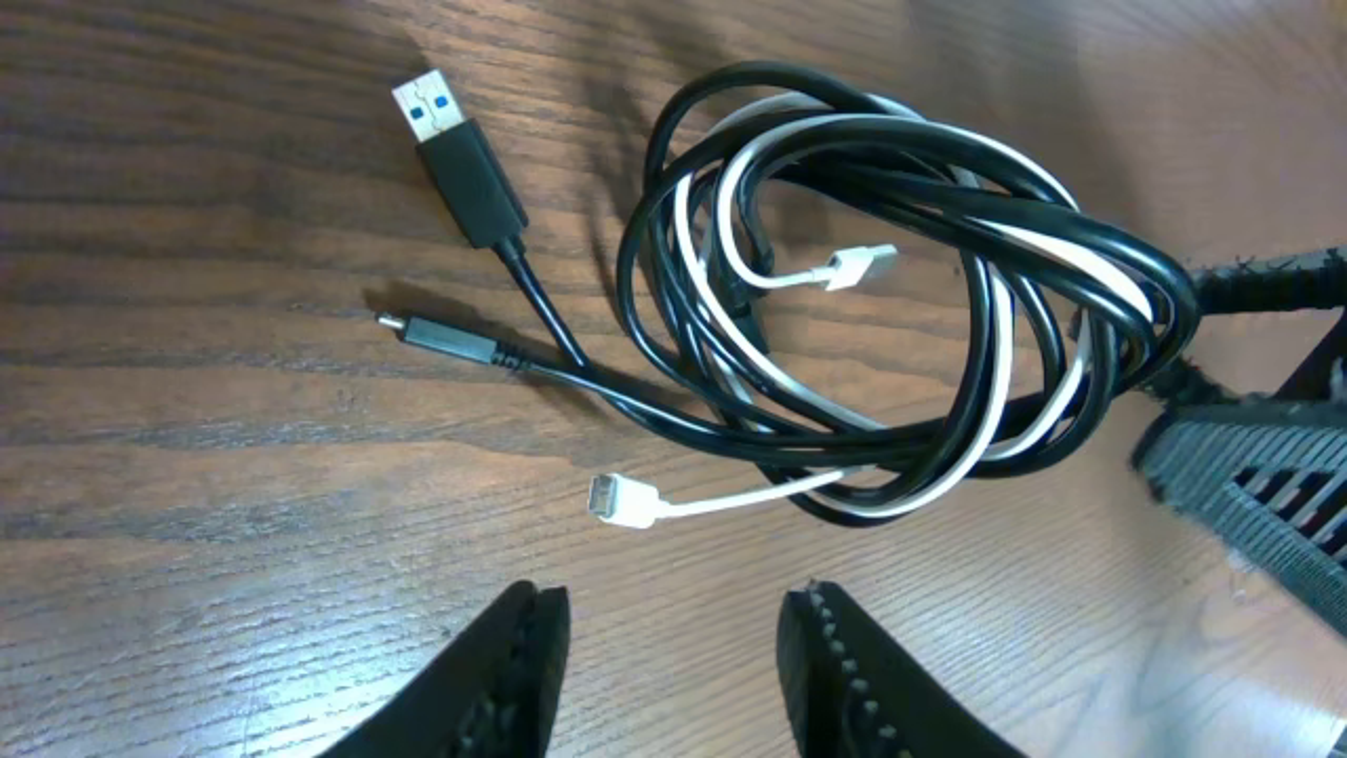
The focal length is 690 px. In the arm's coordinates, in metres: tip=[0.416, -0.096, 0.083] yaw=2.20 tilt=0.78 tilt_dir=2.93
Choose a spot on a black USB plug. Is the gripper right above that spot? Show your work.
Black USB plug: at (455, 127)
Where the gripper would land: (453, 523)
Error right in the picture ≈ -0.007 m
Error up in the picture ≈ 0.092 m
Picture right, in the arm's axes = (cos(yaw), sin(yaw)) = (cos(2.20), sin(2.20)) = (-0.589, 0.808)
Picture up, in the arm's axes = (-sin(yaw), cos(yaw)) = (-0.808, -0.589)
Move = error right * picture right + error up * picture up = -0.007 * (-0.589, 0.808) + 0.092 * (-0.808, -0.589) = (-0.070, -0.060) m
New position = tip + move = (0.416, -0.096) + (-0.070, -0.060) = (0.346, -0.156) m
Length of the move = sqrt((-0.070)^2 + (-0.060)^2) = 0.092 m
Lined up (within 0.02 m)? 0.092 >= 0.02, so no
